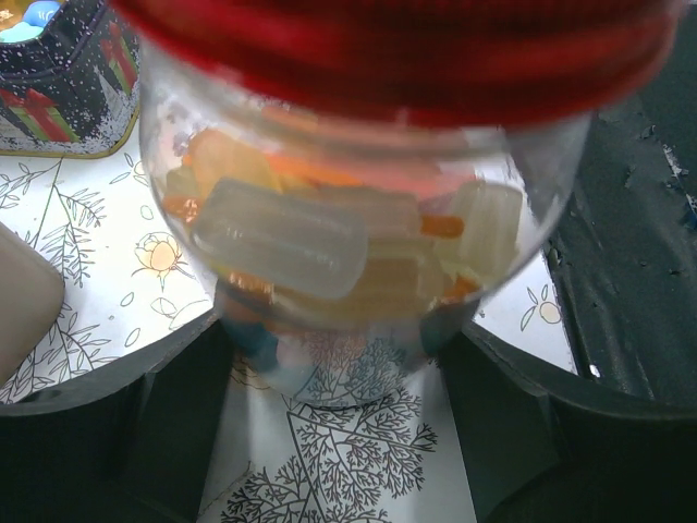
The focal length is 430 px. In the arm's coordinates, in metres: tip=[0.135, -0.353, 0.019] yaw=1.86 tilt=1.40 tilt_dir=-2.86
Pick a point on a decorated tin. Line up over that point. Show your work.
Decorated tin: at (65, 77)
Going straight down, the gripper lands at: (336, 323)
Gap right in the picture ~ -0.102 m
Gap up in the picture ~ 0.079 m
Picture right, in the arm's axes = (cos(yaw), sin(yaw)) = (cos(1.86), sin(1.86)) = (-0.285, 0.958)
Picture up, in the arm's axes = (-sin(yaw), cos(yaw)) = (-0.958, -0.285)
Move = gap right * picture right + gap up * picture up = -0.102 * (-0.285, 0.958) + 0.079 * (-0.958, -0.285) = (-0.047, -0.120) m
Goal = tip + move = (0.135, -0.353) + (-0.047, -0.120) = (0.088, -0.473) m
Distance to move = sqrt((-0.047)**2 + (-0.120)**2) = 0.129 m
Already lined up (within 0.02 m)? 0.129 >= 0.02, so no
